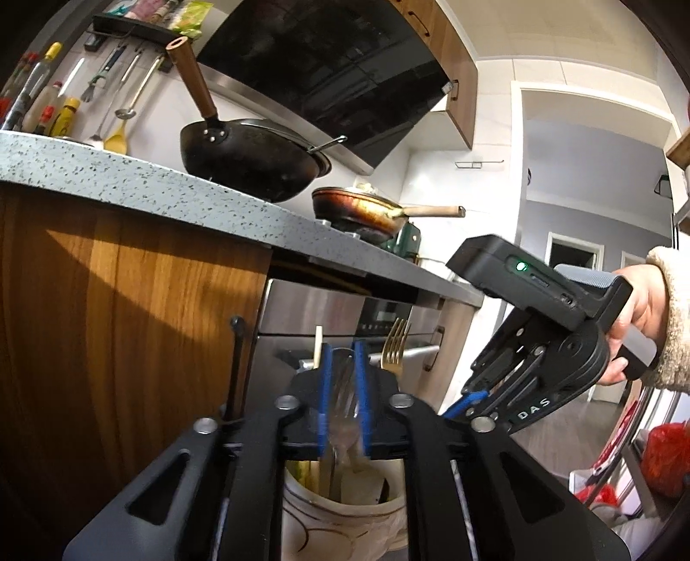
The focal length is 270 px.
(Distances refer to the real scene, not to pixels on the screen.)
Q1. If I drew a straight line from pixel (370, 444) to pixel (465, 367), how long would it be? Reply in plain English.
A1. Pixel (370, 444) and pixel (465, 367) are 47.4 in apart.

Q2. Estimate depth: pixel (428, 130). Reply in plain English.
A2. Judging by eye, pixel (428, 130) is 45.5 in from the camera.

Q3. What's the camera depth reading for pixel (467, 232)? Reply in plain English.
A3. From the lens, pixel (467, 232) is about 46.2 in away.

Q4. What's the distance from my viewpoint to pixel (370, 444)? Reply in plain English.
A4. Pixel (370, 444) sits 2.6 in from the camera.

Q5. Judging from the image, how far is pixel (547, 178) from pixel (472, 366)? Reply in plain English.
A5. In the real scene, pixel (547, 178) and pixel (472, 366) are separated by 157.2 in, point to point.

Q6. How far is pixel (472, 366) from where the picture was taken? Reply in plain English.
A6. Pixel (472, 366) lies at roughly 8.0 in from the camera.

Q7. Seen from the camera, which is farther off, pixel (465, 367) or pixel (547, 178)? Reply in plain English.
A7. Comparing pixel (465, 367) with pixel (547, 178), the object at greater depth is pixel (547, 178).

